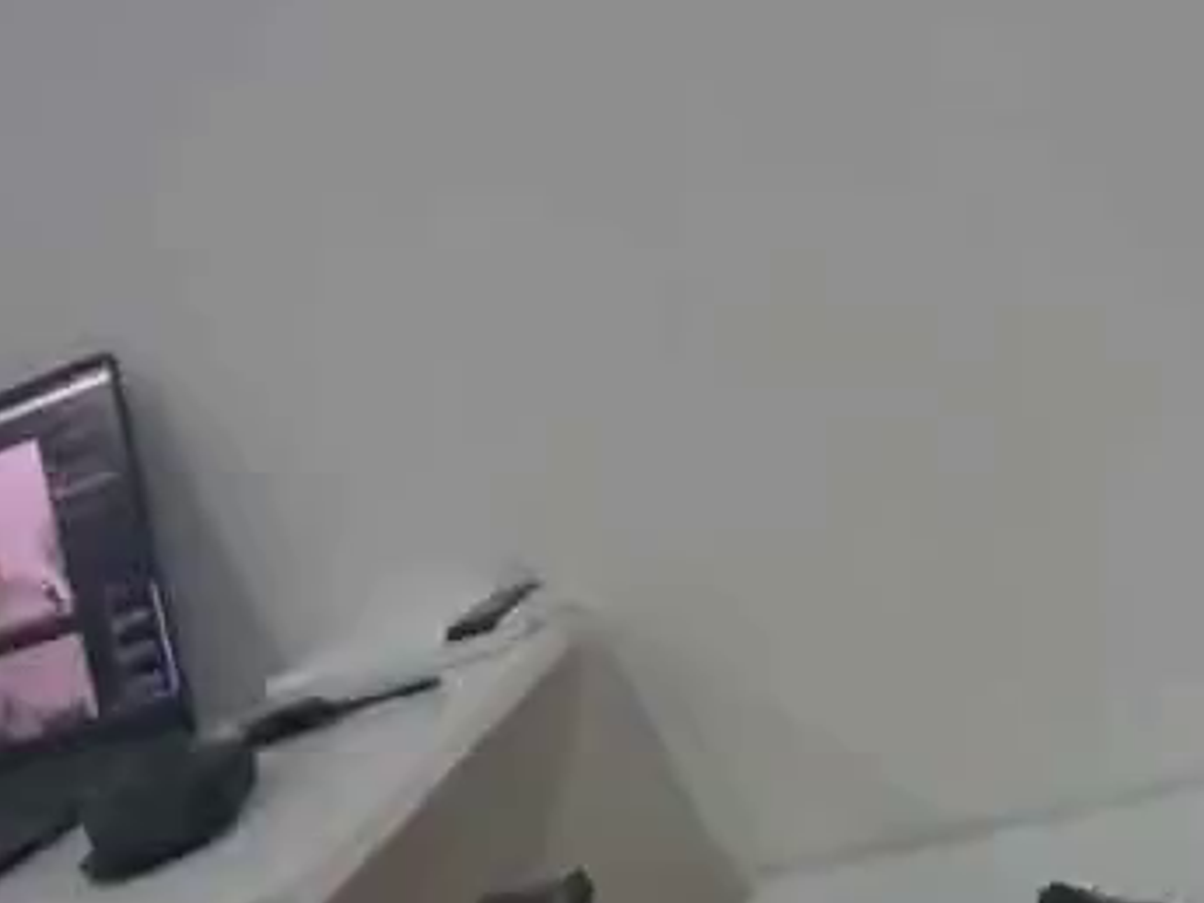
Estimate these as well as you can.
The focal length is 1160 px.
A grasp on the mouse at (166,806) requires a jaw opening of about 3 inches.
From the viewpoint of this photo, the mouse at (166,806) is 20 inches away.
